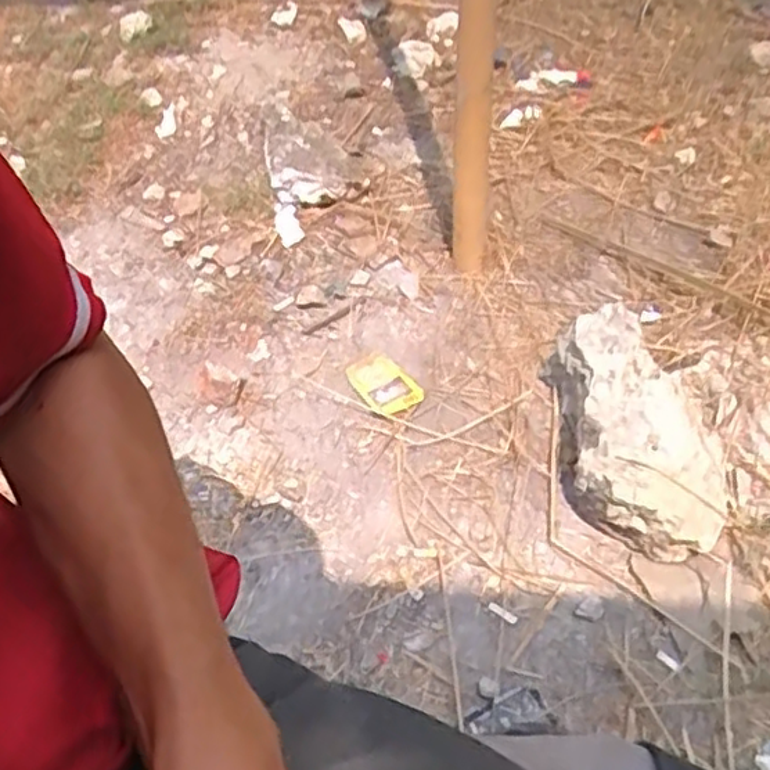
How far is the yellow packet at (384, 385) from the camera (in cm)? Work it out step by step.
Edge pixels: (360, 360), (407, 411)
True size ≈ 9.0 cm
Apparent size = √((407 − 360)² + (411 − 360)²) = 69 px
Focal length ≈ 810 px
Distance from the camera = focal length × true size / apparent size = 810 × 9.0 / 69 = 105.7 cm
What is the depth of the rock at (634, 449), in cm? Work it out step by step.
Edge pixels: (569, 326), (708, 553)
True size ≈ 30.9 cm
Apparent size = √((708 − 569)² + (553 − 326)²) = 266 px
Distance from the camera = focal length × true size / apparent size = 810 × 30.9 / 266 = 94.1 cm
